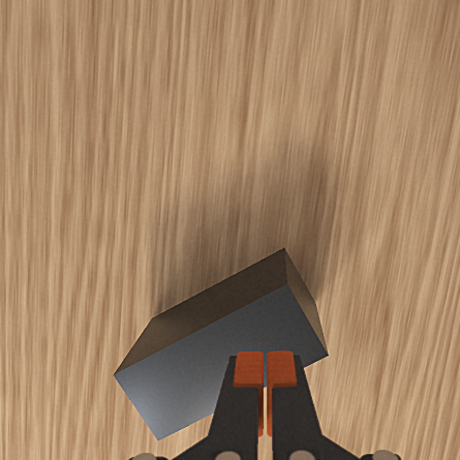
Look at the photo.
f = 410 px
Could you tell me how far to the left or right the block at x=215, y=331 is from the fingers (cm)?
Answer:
It comes to 2.3 cm to the left.
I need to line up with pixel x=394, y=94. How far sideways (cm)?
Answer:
7.4 cm to the right, more or less.
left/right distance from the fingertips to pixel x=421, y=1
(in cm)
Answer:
That's 8.6 cm to the right.
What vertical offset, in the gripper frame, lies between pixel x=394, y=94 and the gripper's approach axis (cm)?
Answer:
A correction of 9.1 cm up.
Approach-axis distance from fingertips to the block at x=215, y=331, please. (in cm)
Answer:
That'd be 7.3 cm.
